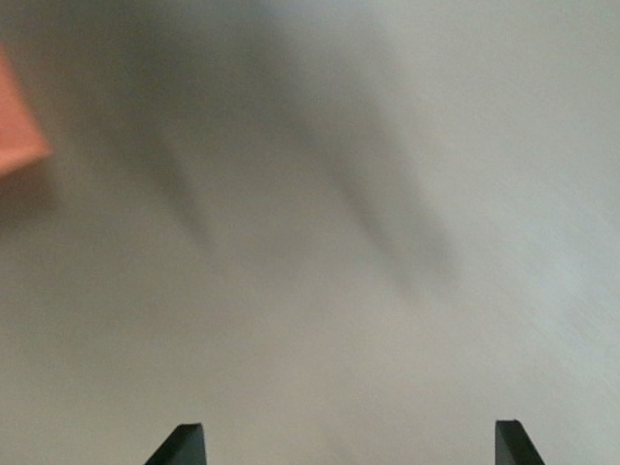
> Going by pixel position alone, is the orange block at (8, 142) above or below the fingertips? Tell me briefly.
The orange block at (8, 142) appears above the fingertips in the image.
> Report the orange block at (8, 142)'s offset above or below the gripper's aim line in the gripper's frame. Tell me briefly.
It's 4.1 in up in the gripper's frame.
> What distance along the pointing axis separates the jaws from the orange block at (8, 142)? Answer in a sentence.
The forward distance from the fingertips along the tool axis to the orange block at (8, 142) is 3.7 in.
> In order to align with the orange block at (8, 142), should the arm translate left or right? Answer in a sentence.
To center on the orange block at (8, 142), the arm must translate left.
